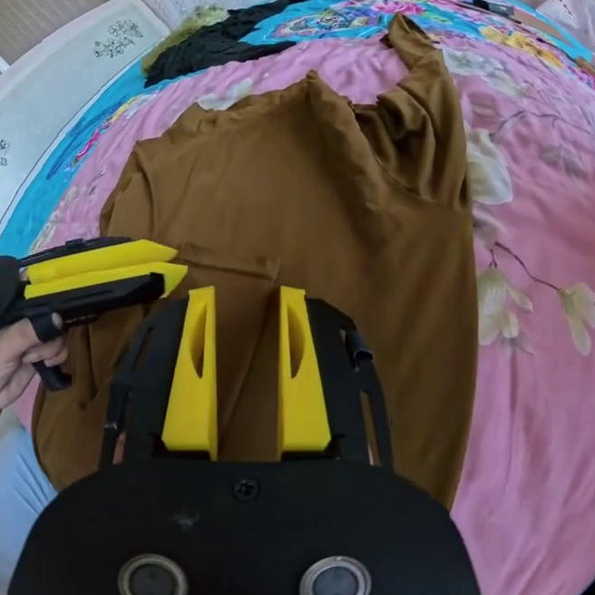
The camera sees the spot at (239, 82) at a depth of 31.7 cm.
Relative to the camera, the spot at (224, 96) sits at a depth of 31.1 cm.
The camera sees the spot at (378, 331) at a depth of 15.3 cm.
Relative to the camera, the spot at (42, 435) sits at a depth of 18.4 cm.
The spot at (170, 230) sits 22.9 cm from the camera.
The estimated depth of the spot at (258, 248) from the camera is 19.7 cm.
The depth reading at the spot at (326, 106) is 19.6 cm.
